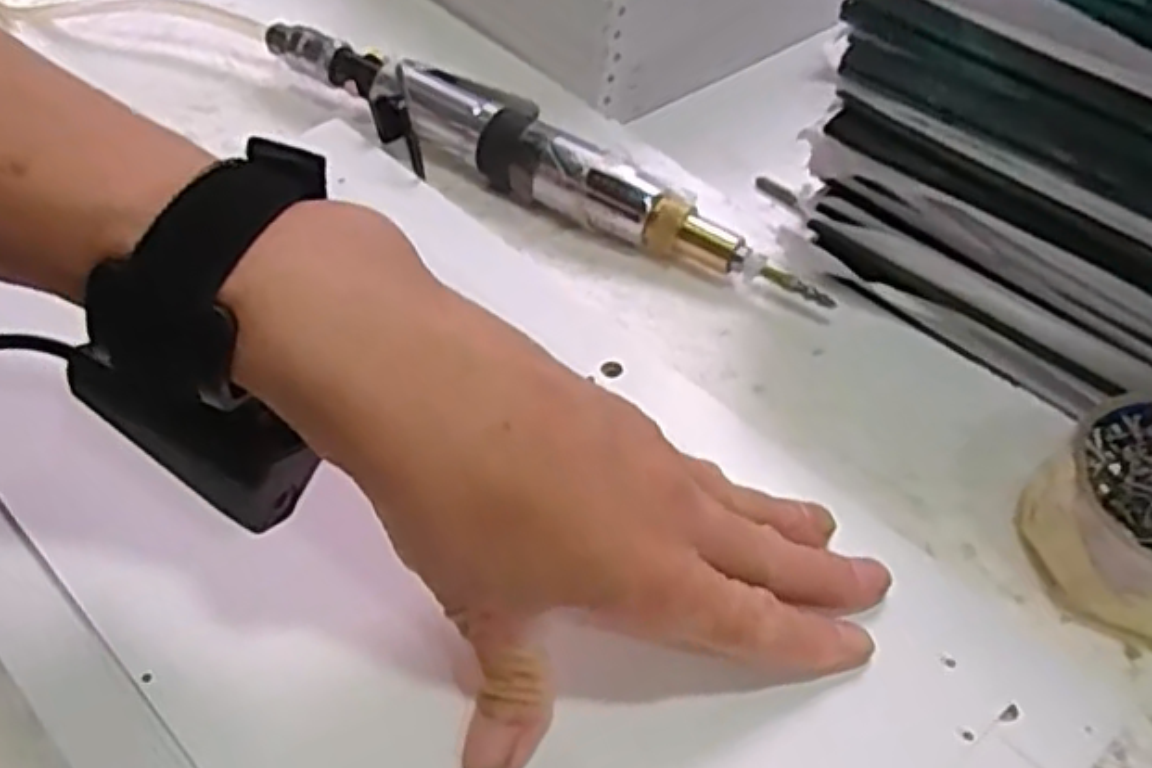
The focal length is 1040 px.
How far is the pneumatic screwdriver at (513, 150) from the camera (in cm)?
49.3
